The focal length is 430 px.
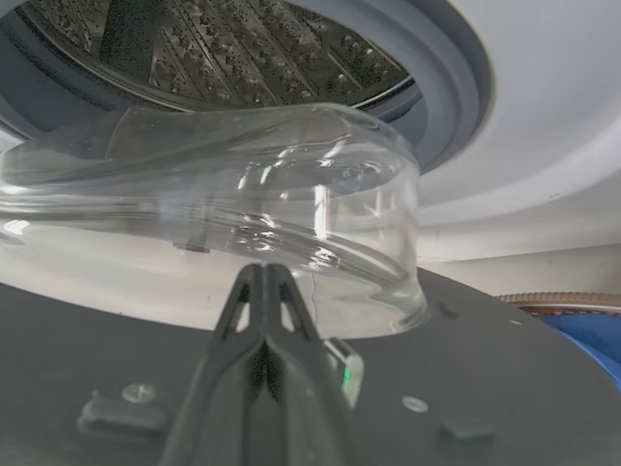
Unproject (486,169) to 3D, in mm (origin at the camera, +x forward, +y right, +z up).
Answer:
(338, 129, 47)

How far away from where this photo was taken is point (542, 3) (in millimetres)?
173

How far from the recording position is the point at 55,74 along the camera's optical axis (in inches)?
12.75

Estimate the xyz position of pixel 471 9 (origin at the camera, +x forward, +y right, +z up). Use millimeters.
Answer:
(181, 63, 88)

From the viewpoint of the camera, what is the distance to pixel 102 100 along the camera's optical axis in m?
0.376

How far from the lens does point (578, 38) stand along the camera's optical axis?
0.190 meters

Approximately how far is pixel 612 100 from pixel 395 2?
132mm

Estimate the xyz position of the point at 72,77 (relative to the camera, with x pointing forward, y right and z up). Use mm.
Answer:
(342, -199, 131)

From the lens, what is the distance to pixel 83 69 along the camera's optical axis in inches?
14.12

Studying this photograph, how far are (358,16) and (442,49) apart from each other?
49mm

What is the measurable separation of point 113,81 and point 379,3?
30.5cm

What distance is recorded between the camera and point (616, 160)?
267 millimetres

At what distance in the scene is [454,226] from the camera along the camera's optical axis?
447mm

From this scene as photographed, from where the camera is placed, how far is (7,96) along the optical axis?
26.9 centimetres

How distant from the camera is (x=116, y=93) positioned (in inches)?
15.36

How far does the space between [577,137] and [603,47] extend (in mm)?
92
